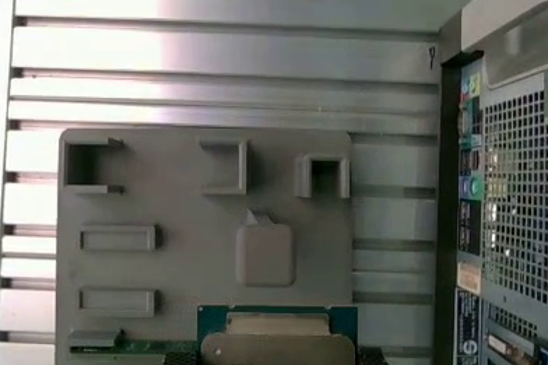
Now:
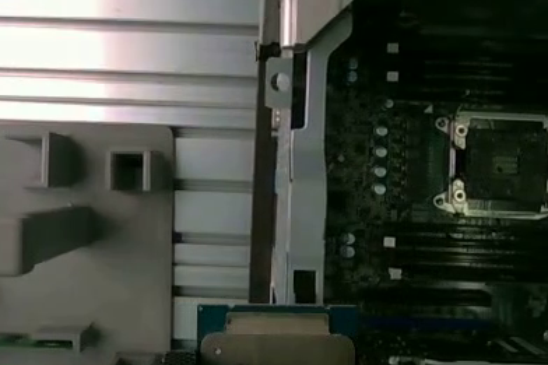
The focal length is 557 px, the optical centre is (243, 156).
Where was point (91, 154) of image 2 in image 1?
[271, 160]
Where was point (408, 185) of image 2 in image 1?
out of view
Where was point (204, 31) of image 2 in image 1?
[379, 37]
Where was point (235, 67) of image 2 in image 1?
[410, 74]
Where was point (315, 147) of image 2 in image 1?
out of view
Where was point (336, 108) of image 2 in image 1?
hidden
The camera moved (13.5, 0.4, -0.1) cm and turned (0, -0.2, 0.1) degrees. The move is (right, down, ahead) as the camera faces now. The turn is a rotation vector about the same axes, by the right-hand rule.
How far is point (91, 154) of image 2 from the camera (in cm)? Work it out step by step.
Same point in image 1: (271, 160)
Lens distortion: small
Without the rotation = (271, 160) rotated by (0, 0.2, -0.1) degrees = (273, 160)
Parallax in x = 273 - 91 = 182 px
Pixels from centre = 273 - 243 = 30 px
Depth = (focal length · move right - pixels from centre · move ahead) / parallax = (557 · 13.5 - 30 · (-0.1)) / 182 = (7519.5 - (-3)) / 182 = 7522.5 / 182 = 41.3 cm
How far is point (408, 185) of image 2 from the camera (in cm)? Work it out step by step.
Same point in image 1: out of view, so can't triangulate
Depth ≈ 39.4 cm
